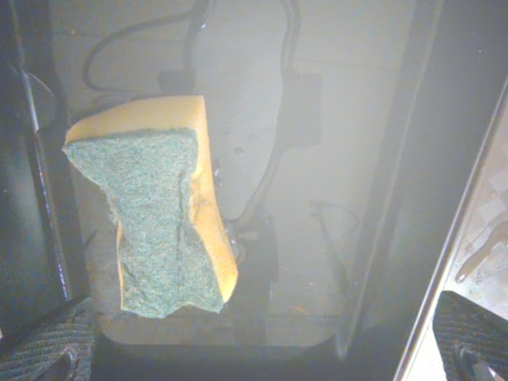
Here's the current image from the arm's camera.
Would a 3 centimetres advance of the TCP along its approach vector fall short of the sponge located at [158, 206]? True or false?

true

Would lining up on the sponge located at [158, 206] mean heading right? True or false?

false

